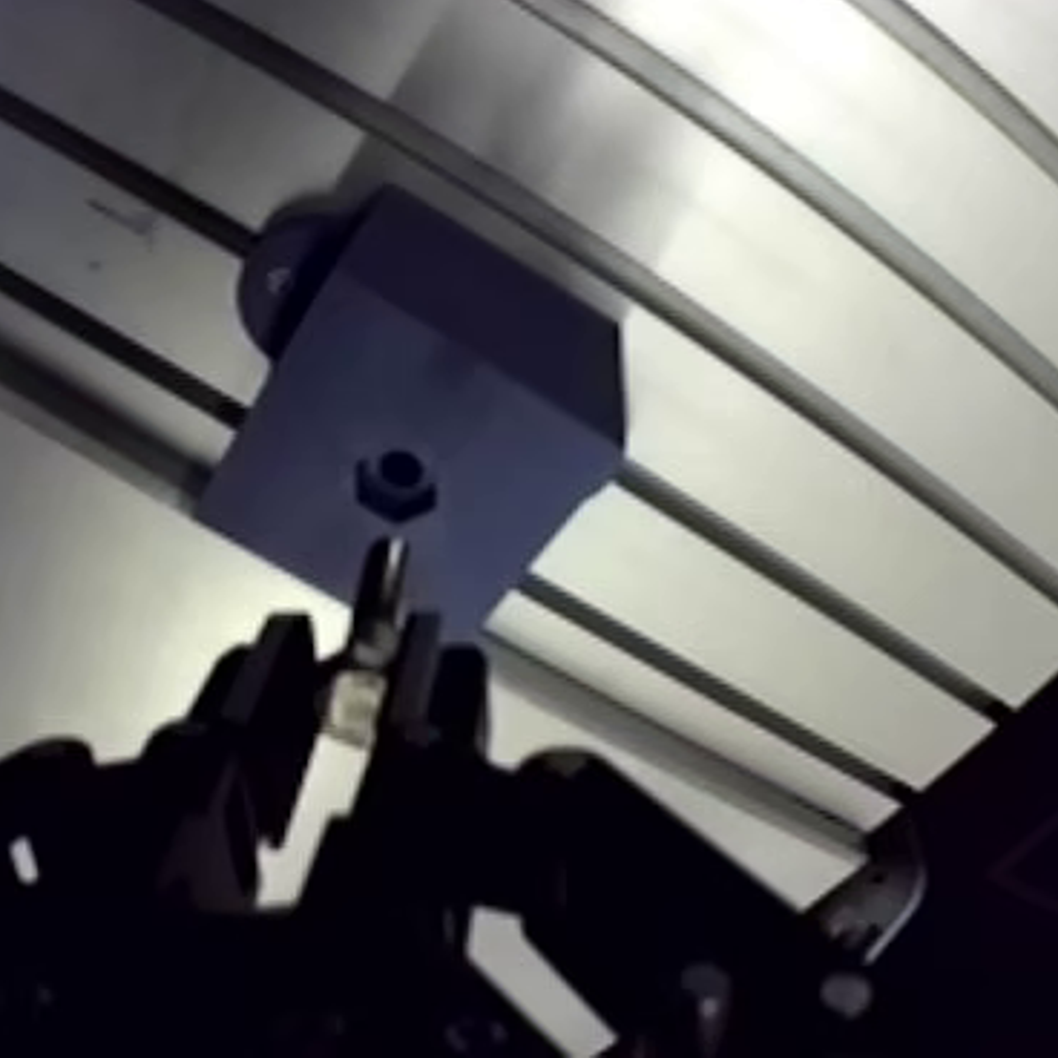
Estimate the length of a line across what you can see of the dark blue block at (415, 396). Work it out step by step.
Physical size ≈ 9.4 cm
Opposite edges: (305, 576), (502, 255)
Apparent size = √((502 − 305)² + (576 − 255)²) = 377 px
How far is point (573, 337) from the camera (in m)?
0.27
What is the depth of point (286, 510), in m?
0.25
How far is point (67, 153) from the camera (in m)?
0.27
